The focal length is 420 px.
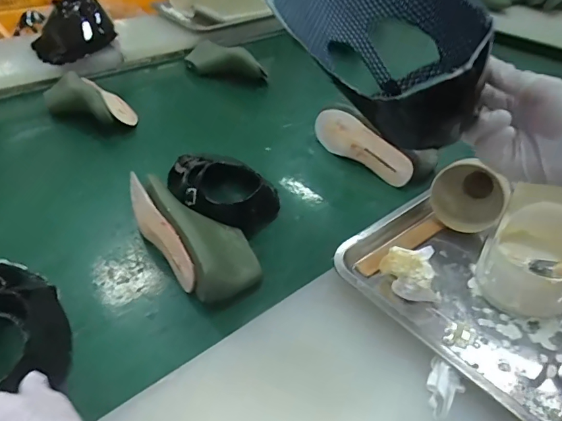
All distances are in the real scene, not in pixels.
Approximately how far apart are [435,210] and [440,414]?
27.0 centimetres

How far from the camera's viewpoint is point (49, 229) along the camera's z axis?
0.666 metres

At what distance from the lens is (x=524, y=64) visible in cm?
106.1

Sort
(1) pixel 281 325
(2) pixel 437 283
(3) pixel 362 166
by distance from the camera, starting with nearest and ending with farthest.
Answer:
(1) pixel 281 325 < (2) pixel 437 283 < (3) pixel 362 166

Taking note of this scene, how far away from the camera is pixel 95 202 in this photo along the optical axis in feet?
2.257

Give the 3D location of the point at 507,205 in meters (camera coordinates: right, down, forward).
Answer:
(0.268, -0.006, 0.488)

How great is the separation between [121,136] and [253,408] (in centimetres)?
63.7

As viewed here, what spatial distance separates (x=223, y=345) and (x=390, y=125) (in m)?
0.258

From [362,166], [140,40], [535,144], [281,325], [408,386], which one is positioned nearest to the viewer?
[535,144]

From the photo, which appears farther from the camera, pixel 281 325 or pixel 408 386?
pixel 281 325

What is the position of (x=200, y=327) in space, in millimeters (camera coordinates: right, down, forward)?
(-94, 137, 497)

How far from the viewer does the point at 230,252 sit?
0.540 metres

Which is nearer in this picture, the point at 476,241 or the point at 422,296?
the point at 422,296

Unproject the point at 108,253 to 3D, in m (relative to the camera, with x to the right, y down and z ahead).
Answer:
(-0.242, 0.061, 0.600)

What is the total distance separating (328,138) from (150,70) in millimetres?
622

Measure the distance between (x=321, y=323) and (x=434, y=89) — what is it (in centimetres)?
25.8

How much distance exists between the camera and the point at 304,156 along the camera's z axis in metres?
0.763

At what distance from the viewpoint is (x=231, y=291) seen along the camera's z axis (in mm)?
514

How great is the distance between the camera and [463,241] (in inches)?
21.09

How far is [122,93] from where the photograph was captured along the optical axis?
3.656ft

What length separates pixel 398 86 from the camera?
1.264 feet

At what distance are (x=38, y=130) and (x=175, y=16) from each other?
638 millimetres

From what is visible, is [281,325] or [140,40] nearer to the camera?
[281,325]
